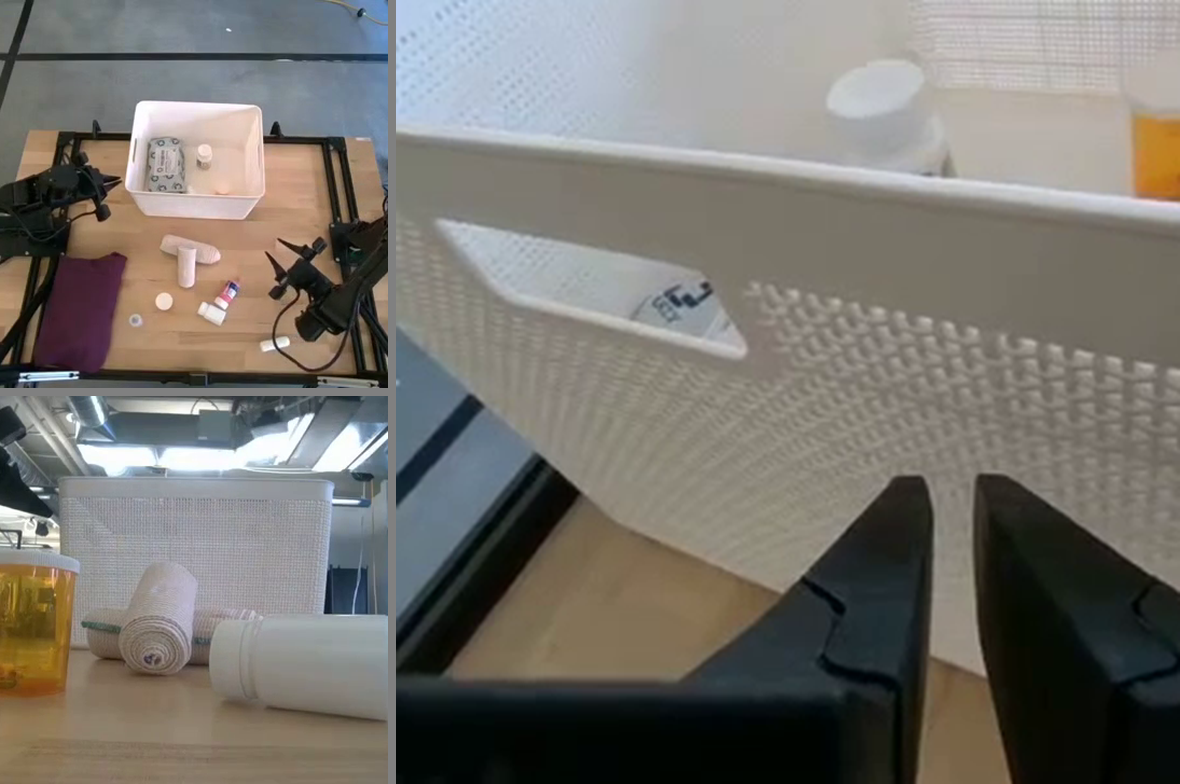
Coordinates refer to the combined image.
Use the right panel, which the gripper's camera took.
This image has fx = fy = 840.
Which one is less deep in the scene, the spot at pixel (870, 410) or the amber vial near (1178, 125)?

The spot at pixel (870, 410).

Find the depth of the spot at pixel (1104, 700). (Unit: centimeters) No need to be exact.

6 cm.

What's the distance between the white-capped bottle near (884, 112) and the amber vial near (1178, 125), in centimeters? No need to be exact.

13 cm.

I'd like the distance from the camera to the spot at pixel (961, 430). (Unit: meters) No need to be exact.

0.15 m.

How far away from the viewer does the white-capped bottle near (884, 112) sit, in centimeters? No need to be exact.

33 cm.

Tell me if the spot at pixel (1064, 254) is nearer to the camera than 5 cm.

No.

